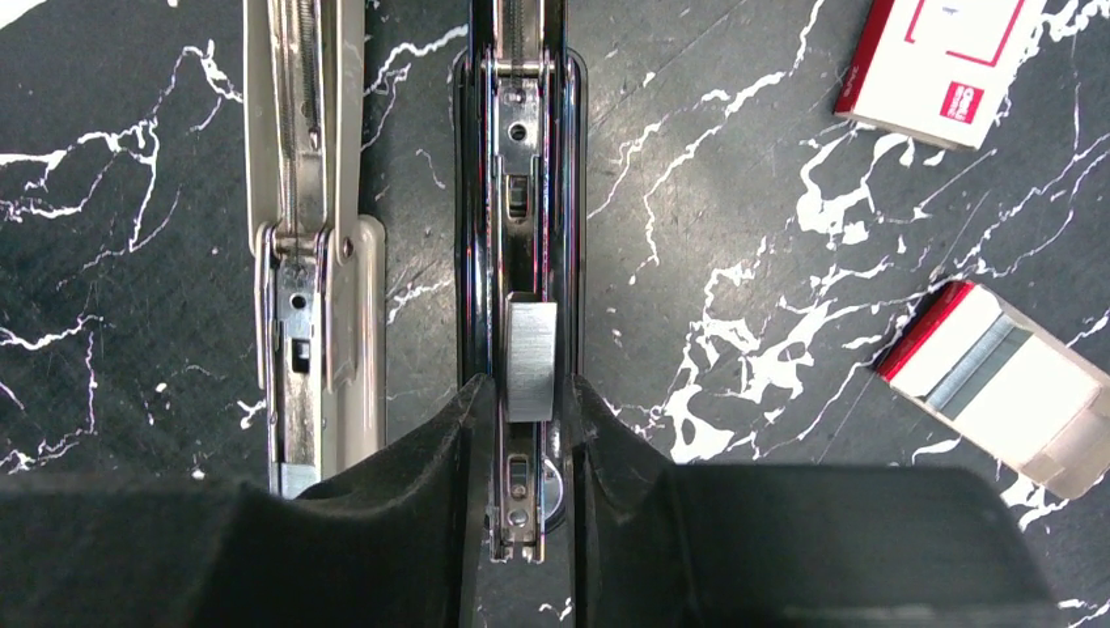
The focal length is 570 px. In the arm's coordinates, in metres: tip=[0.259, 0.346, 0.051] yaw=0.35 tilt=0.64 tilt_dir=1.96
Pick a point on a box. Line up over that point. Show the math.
Box: at (941, 46)
Going straight down, the gripper lands at: (527, 381)
Error right in the picture ≈ 0.111 m
Error up in the picture ≈ 0.088 m
Picture right, in the arm's axes = (cos(yaw), sin(yaw)) = (cos(0.35), sin(0.35)) = (0.939, 0.343)
Picture up, in the arm's axes = (-sin(yaw), cos(yaw)) = (-0.343, 0.939)
Move = error right × picture right + error up × picture up = 0.111 × (0.939, 0.343) + 0.088 × (-0.343, 0.939) = (0.074, 0.121) m
Goal = tip + move = (0.259, 0.346) + (0.074, 0.121) = (0.333, 0.467) m
Distance to move = √(0.074² + 0.121²) = 0.142 m
Lined up to begin with (within 0.02 m)? 0.142 ≥ 0.02, so no
